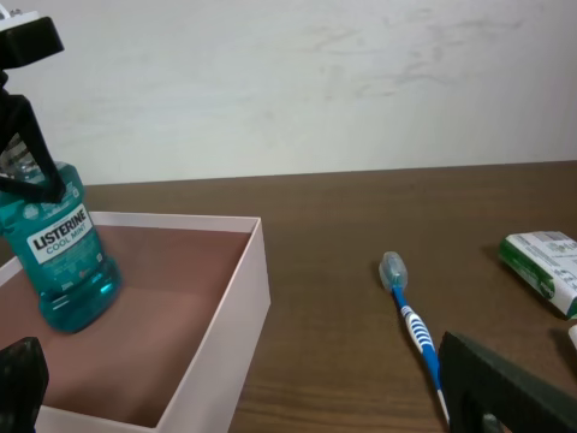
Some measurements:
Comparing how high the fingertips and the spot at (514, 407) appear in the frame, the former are higher.
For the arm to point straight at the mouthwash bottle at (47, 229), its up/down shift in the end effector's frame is 2.4 inches down.
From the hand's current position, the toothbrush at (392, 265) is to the right.
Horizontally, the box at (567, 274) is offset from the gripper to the right.
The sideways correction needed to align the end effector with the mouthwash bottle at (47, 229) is 5.6 inches to the left.
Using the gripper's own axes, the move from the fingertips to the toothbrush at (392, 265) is 5.8 inches to the right, 4.7 inches down and 9.3 inches forward.
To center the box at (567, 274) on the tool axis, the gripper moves 10.4 inches to the right and 3.9 inches down.
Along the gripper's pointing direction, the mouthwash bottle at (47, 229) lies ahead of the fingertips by 7.6 inches.
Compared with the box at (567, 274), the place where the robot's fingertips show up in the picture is lower.
